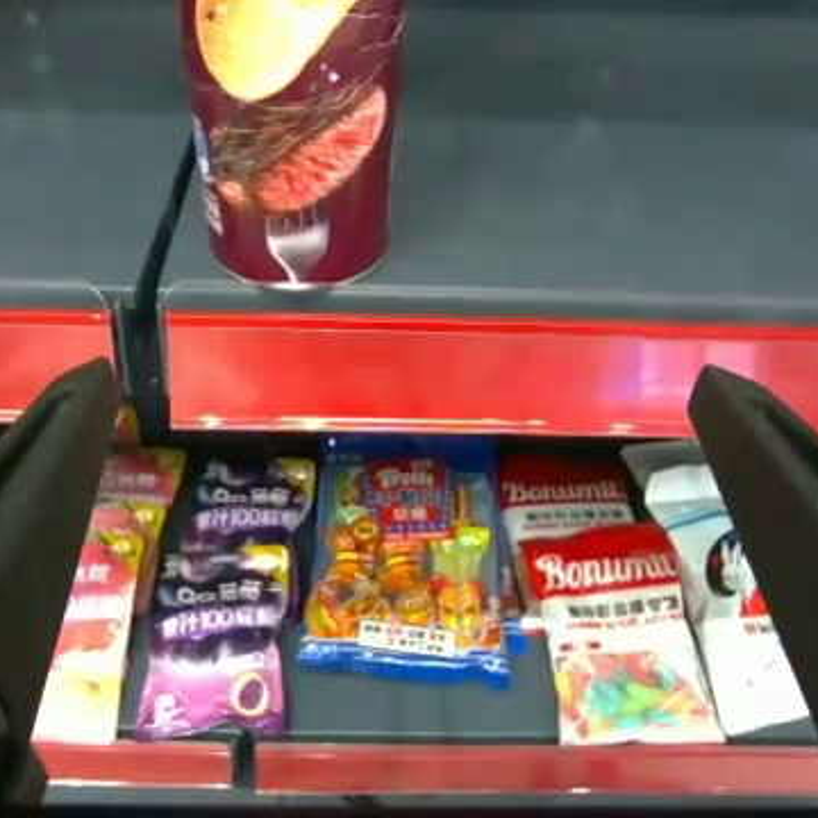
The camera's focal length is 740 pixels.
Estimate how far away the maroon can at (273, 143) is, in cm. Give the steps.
Actual size: about 5.9 cm
Edges: (196, 143), (391, 143)
Size in the image = 391 - 196 = 195 px
Distance from the camera = focal length * actual size / size in the image = 740 * 5.9 / 195 = 22.4 cm
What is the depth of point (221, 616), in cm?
58.3
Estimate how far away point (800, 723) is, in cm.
55.2
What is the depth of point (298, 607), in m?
0.598
